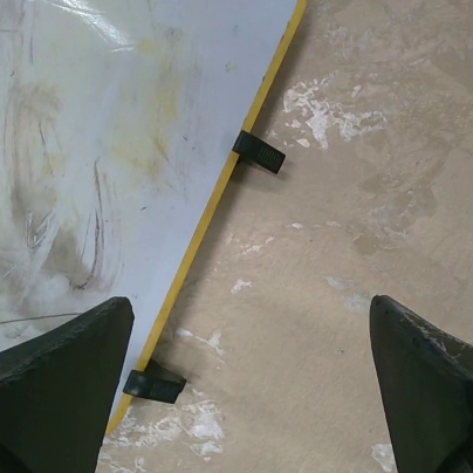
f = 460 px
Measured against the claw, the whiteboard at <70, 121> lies left.
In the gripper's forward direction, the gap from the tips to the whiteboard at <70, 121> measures 11.1 cm.
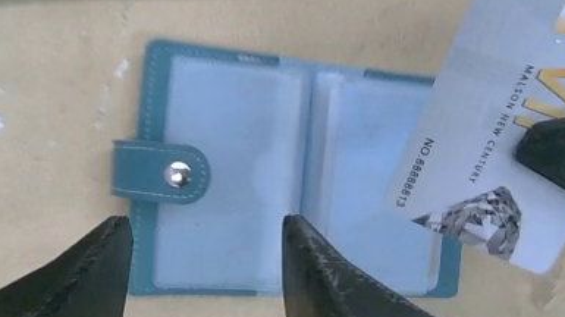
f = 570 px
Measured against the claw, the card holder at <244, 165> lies right.
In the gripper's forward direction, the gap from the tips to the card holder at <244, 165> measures 7.6 cm.
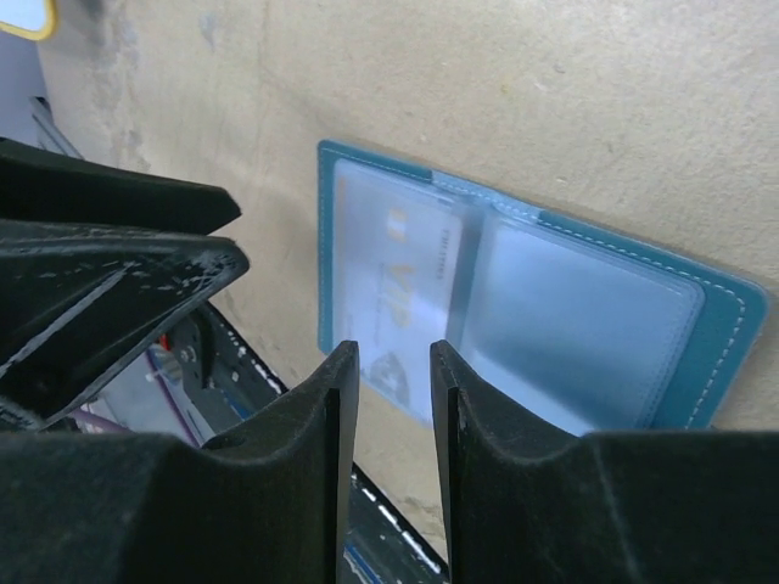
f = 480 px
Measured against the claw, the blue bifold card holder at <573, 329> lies right.
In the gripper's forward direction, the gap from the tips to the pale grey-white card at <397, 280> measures 3.4 cm.
